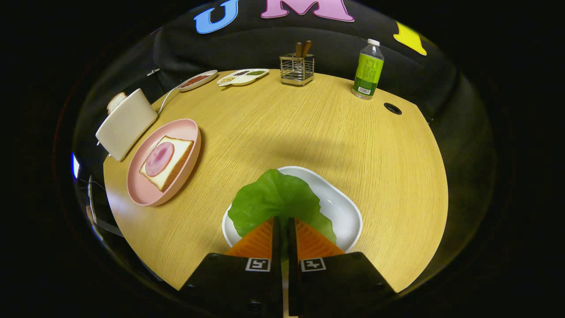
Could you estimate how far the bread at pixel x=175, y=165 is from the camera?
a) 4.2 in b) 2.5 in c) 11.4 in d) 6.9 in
d
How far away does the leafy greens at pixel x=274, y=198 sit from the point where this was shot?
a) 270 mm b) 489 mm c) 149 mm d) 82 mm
c
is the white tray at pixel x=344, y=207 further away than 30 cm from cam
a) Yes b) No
b
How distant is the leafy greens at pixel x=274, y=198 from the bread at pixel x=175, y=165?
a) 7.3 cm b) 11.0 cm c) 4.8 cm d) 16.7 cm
d
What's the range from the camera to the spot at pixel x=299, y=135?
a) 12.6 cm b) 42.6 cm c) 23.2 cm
c
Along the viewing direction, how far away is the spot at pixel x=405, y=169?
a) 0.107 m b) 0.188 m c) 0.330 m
b
